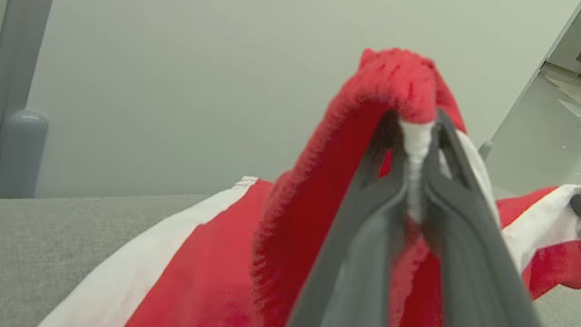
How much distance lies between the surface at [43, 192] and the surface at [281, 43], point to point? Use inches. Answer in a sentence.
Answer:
The 3D distance between the surface at [43, 192] and the surface at [281, 43] comes to 13.8 inches.
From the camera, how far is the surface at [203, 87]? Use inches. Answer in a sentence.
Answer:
Measured from the camera, the surface at [203, 87] is 24.7 inches away.
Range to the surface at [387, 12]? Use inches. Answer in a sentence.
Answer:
The camera's distance to the surface at [387, 12] comes out to 26.3 inches.
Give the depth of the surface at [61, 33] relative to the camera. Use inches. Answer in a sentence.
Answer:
The surface at [61, 33] has a depth from the camera of 20.3 inches.
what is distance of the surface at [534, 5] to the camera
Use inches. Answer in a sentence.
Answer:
From where the picture was taken, the surface at [534, 5] is about 32.0 inches away.
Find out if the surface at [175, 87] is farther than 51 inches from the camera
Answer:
no
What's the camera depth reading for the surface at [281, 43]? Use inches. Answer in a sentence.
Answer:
In camera coordinates, the surface at [281, 43] has a depth of 24.8 inches.
